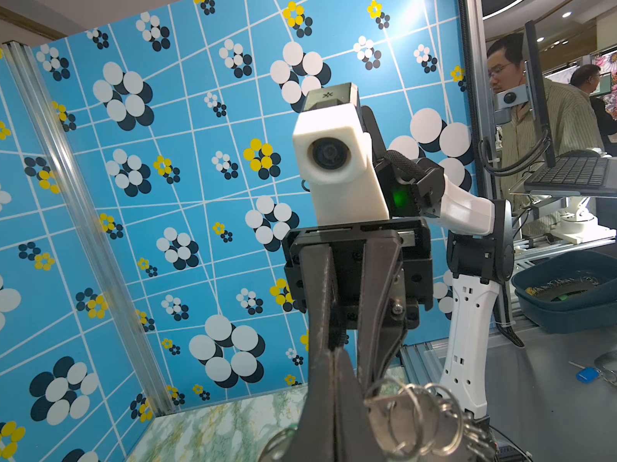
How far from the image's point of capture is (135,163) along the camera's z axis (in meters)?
0.683

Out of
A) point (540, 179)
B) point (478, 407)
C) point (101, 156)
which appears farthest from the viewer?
point (101, 156)

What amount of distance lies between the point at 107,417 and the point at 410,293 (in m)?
0.853

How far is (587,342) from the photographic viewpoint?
1.946 feet

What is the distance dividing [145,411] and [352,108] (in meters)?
0.985

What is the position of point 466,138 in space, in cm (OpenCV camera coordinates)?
(40.7, -22.2, 62.2)

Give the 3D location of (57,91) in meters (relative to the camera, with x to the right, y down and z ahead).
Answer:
(-0.593, -0.312, 0.648)

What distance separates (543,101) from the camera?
0.427 meters

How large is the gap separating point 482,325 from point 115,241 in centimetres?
87.2

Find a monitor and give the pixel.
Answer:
(538, 92)

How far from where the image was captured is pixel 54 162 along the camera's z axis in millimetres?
659

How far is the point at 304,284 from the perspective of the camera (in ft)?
0.505

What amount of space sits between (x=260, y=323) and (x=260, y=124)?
521 millimetres

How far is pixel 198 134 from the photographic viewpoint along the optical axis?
0.657m

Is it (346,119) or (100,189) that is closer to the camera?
(346,119)

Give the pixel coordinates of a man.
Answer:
[575,120]

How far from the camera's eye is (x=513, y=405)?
1.715 ft

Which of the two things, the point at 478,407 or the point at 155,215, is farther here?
the point at 155,215

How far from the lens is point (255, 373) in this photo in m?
0.819
